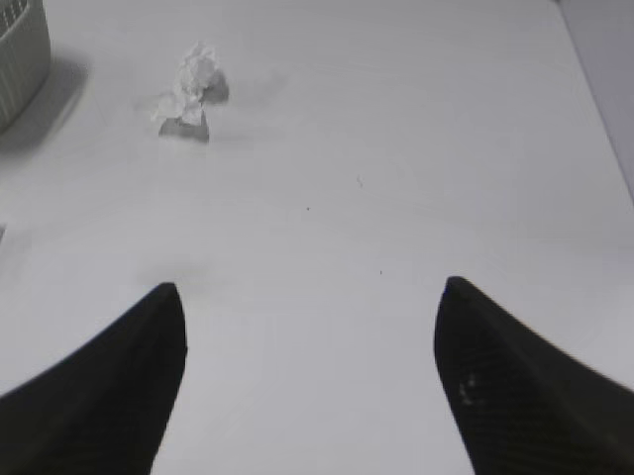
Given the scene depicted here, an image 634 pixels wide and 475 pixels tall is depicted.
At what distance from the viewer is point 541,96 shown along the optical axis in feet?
1.616

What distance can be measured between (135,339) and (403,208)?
326mm

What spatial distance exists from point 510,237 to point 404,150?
117 mm

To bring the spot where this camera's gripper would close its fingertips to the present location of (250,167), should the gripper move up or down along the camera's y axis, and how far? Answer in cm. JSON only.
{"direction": "up", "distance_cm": 6.9}

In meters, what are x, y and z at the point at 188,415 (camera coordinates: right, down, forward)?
(-0.079, 0.119, 0.296)

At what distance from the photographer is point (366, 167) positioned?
421 mm

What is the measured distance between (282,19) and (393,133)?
19.8cm

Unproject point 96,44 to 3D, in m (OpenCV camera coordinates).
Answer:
(-0.222, -0.175, 0.489)

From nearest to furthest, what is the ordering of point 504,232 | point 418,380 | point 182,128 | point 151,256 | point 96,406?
point 96,406
point 418,380
point 151,256
point 504,232
point 182,128

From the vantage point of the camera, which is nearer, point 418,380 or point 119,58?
point 418,380

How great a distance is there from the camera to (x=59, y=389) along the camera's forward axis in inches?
2.96

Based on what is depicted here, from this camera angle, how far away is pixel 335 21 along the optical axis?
0.540 metres

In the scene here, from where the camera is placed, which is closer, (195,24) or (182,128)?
(182,128)

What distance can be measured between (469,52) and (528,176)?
0.172 metres

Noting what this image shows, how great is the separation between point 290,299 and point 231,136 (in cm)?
16.7

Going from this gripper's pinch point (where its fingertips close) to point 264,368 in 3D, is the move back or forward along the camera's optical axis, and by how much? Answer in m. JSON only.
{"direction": "forward", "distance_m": 0.195}

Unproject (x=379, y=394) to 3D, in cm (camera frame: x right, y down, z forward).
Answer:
(3.9, 11.2, 31.2)

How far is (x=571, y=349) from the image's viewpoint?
34.0 centimetres

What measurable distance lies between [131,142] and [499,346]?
393 mm

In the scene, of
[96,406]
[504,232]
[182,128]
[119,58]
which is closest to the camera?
[96,406]

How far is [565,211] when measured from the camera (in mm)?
410

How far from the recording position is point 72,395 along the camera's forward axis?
7.4cm

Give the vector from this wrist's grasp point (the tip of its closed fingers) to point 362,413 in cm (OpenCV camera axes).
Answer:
(2.8, 9.5, 18.3)

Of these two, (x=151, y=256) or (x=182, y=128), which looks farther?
(x=182, y=128)

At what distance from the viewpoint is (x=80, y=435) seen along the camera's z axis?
0.069 metres

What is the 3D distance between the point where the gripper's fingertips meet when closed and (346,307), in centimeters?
22.8

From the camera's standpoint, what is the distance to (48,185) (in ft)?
1.267
